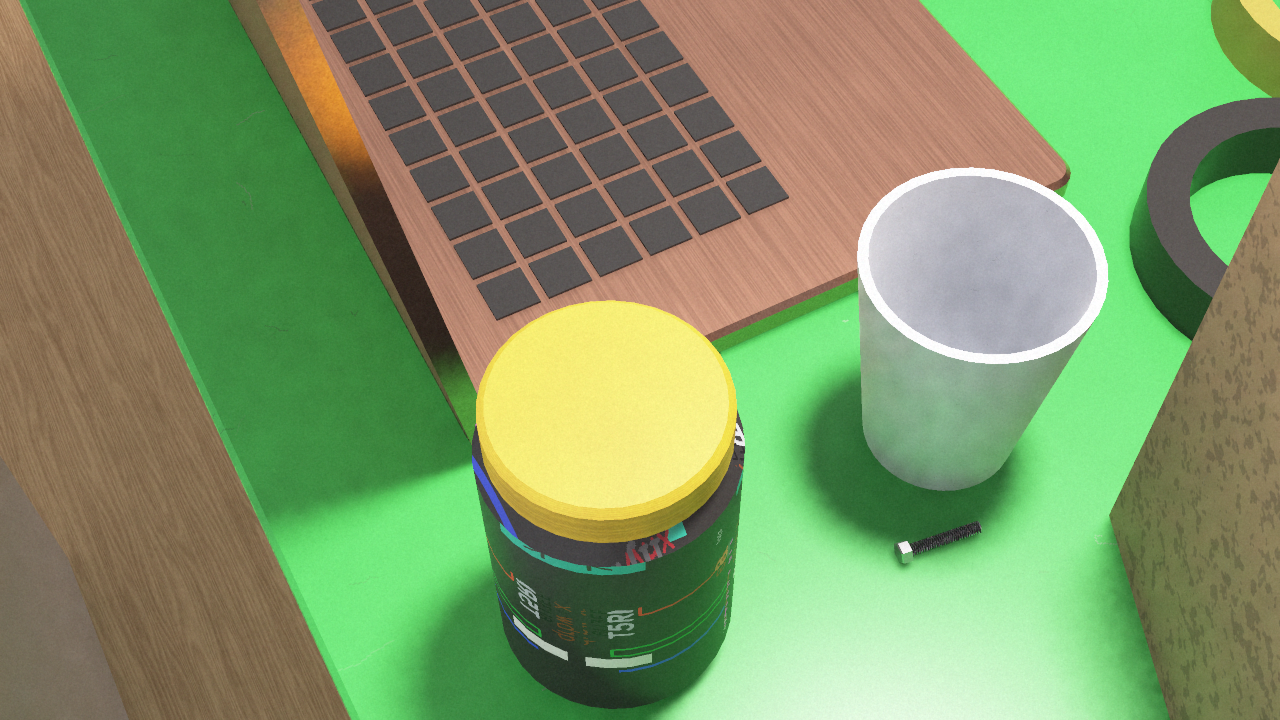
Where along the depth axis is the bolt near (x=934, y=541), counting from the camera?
approximately 48.0 cm
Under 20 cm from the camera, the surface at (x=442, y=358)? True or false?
false
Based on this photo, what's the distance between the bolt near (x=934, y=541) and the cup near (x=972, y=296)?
approximately 7.7 cm
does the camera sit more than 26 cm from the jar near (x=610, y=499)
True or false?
true
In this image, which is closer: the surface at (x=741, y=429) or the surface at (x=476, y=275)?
the surface at (x=741, y=429)
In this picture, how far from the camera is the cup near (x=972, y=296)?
approximately 49.1 cm
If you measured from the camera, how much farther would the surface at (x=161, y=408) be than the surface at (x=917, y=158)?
approximately 106.2 cm
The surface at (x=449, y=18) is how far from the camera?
approximately 59.8 cm
